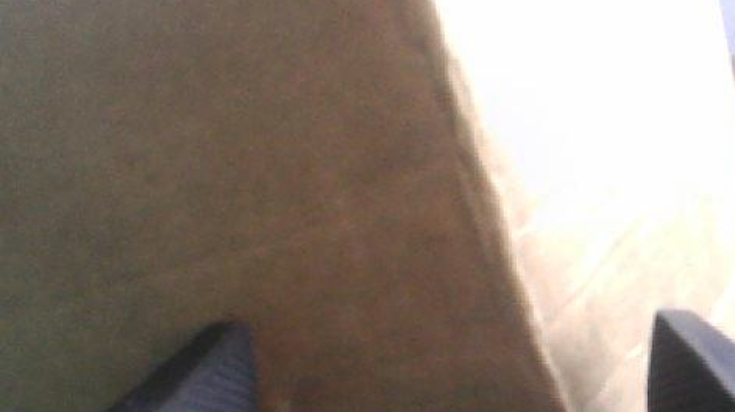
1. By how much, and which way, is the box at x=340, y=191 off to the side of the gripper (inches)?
left 0.6 in
